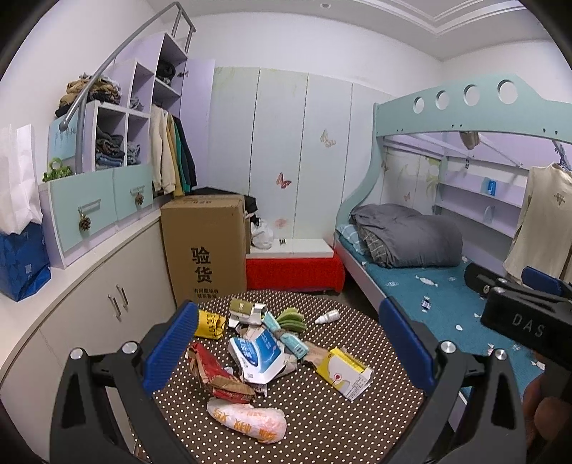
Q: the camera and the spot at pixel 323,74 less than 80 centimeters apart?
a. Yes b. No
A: b. No
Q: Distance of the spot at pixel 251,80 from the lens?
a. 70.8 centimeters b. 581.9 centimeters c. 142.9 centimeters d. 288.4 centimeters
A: c. 142.9 centimeters
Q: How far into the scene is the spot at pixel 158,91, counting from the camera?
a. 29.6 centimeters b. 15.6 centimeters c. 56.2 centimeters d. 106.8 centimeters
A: d. 106.8 centimeters
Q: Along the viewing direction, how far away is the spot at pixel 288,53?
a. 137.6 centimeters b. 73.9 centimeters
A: a. 137.6 centimeters
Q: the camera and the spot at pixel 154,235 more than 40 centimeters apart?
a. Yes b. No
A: a. Yes
